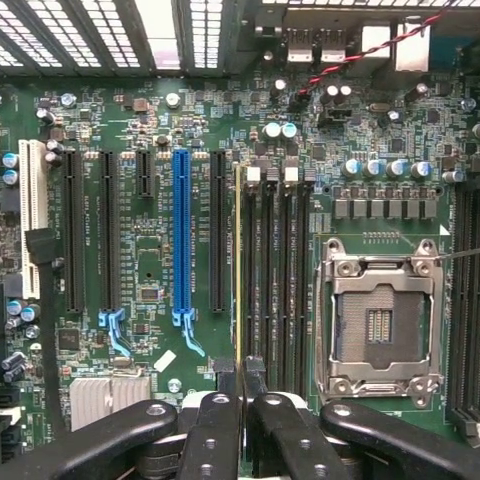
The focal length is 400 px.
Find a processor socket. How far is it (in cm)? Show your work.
Location: (380, 320)
Edge pixels: (379, 256), (379, 395)
Apparent span = 395 − 256 = 139 px
True span ≈ 8.3 cm
Depth = focal length × true span ÷ apparent span = 400 × 8.3 ÷ 139 = 23.9 cm
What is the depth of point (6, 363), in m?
0.218
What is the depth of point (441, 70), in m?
0.226
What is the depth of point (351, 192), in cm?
22.9
